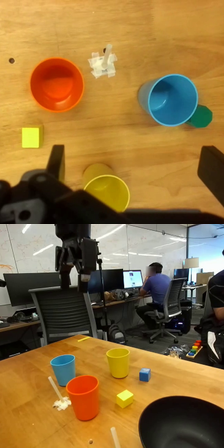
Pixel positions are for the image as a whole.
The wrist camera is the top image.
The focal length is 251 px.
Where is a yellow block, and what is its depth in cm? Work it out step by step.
Pixel: (31, 137)
Opposite edges: (32, 126), (32, 148)
Apparent size = 148 − 126 = 22 px
Actual size ≈ 3.6 cm
Distance = focal length × actual size / apparent size = 251 × 3.6 / 22 = 41.1 cm
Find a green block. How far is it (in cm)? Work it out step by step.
Pixel: (201, 117)
Opposite edges: (195, 127), (208, 108)
Apparent size = √((208 − 195)² + (127 − 108)²) = 23 px
Actual size ≈ 4.0 cm
Distance = focal length × actual size / apparent size = 251 × 4.0 / 23 = 43.7 cm
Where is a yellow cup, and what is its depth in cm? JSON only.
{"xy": [108, 191], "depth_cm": 46.1}
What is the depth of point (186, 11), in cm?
43.0
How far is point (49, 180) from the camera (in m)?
0.114
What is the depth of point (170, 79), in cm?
39.9
